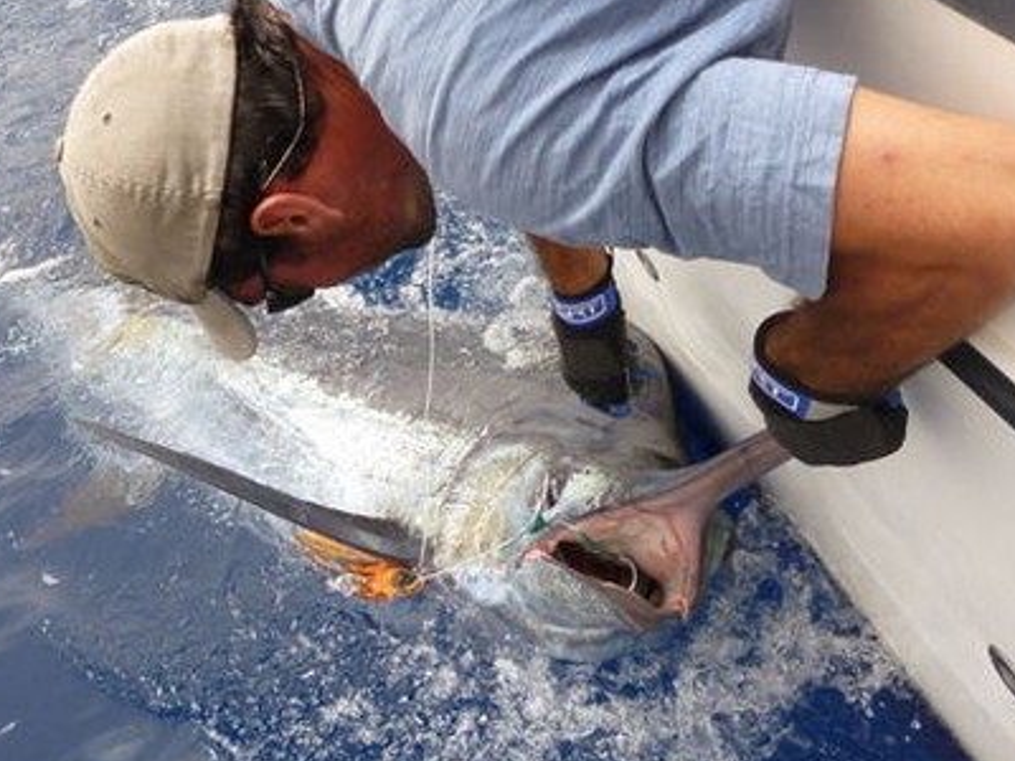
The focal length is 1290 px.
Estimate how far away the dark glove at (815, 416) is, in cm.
88.0
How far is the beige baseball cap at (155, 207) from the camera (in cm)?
89.0
